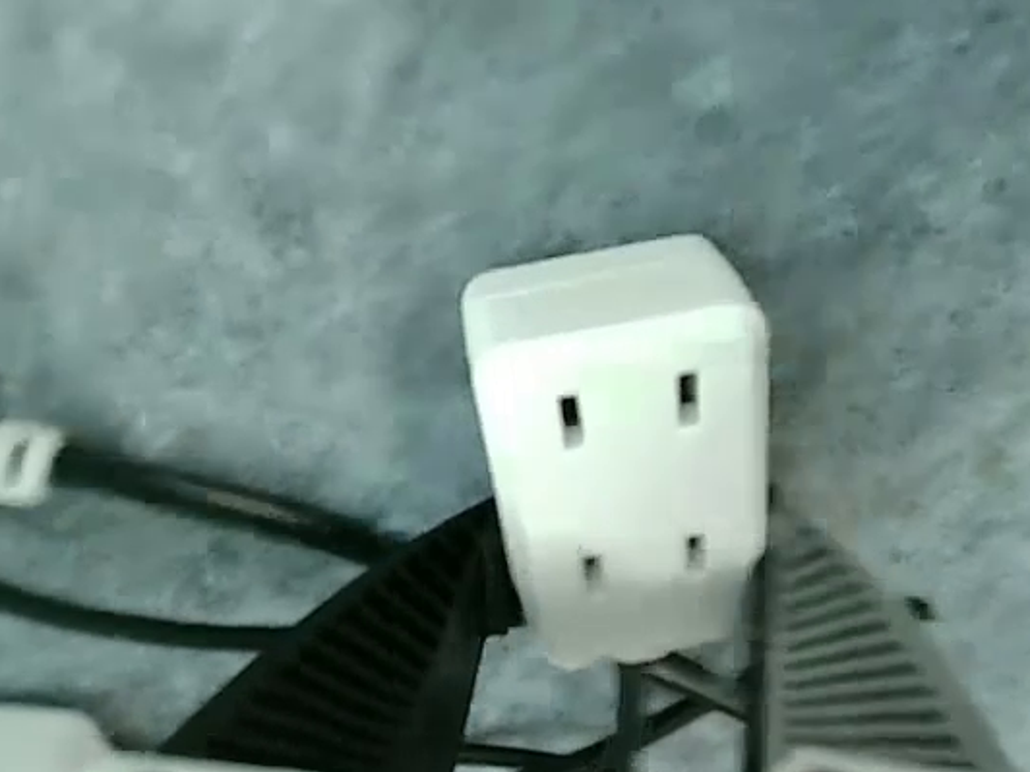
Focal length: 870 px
The white socket block located at column 612, row 434 sits 4 inches from the camera.
